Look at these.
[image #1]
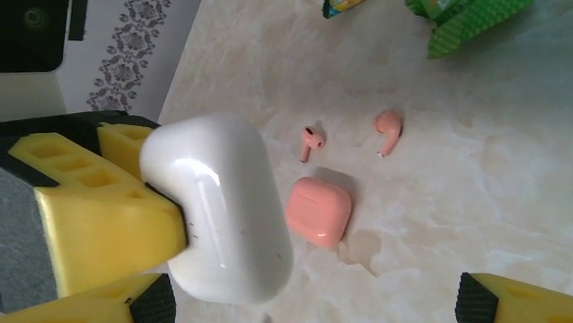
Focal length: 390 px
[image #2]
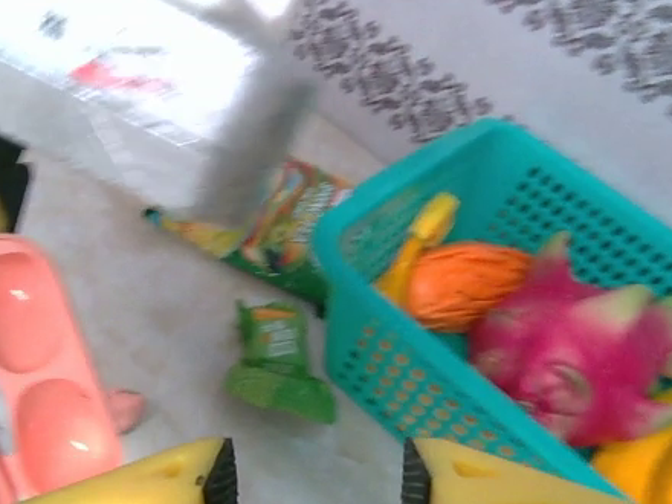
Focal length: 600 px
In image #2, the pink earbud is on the left.
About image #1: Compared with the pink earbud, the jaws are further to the left in the image.
